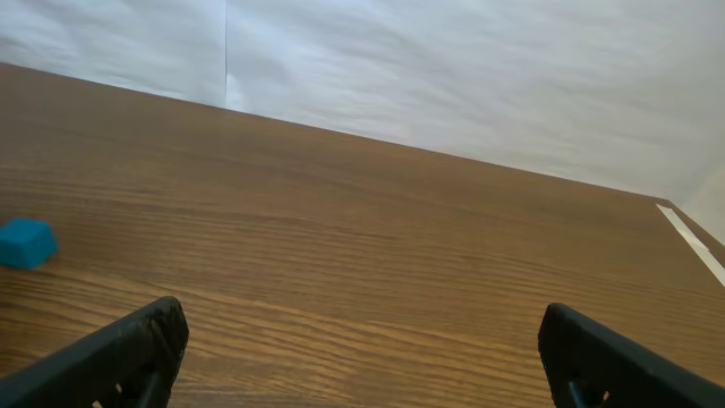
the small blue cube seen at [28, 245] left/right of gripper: Left.
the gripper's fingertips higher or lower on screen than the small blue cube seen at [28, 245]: Lower.
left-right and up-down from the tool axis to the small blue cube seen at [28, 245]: 10.1 inches to the left, 3.3 inches down.
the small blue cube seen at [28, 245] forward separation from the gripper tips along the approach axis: 6.1 inches.
